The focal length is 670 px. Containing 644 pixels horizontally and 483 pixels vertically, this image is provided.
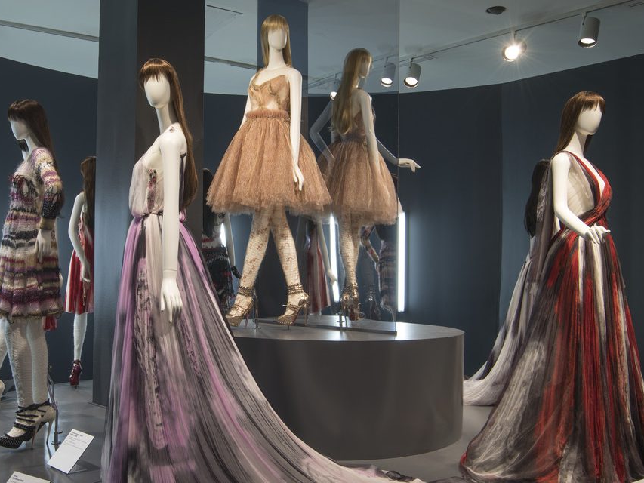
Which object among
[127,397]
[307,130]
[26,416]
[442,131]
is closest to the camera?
[127,397]

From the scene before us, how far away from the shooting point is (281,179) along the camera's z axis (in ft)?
10.5

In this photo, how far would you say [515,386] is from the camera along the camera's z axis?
321 centimetres

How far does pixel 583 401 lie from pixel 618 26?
12.7 feet

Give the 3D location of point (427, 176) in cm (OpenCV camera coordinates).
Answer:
(114, -70, 745)

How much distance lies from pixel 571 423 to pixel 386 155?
1.62 meters

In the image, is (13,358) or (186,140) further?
(13,358)

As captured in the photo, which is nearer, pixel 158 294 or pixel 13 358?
pixel 158 294

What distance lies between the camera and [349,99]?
12.2 ft

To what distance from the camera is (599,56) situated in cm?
629

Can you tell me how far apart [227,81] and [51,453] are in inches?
185

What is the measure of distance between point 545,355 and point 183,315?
5.55 ft

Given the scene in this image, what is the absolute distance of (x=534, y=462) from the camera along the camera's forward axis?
2995 millimetres

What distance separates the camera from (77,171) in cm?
630

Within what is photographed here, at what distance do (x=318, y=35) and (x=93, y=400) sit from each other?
2.53 metres

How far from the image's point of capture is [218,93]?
701cm

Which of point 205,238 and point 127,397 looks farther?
point 205,238

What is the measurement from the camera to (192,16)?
3263 mm

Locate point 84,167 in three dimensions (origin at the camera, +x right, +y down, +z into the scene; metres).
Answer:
(-1.61, -0.50, 4.43)

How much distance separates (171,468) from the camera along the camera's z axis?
7.68 ft

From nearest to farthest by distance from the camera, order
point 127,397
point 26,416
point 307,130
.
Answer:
point 127,397 < point 26,416 < point 307,130

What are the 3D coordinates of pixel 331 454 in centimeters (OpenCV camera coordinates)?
(4, 95, 302)

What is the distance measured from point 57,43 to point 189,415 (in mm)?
4398
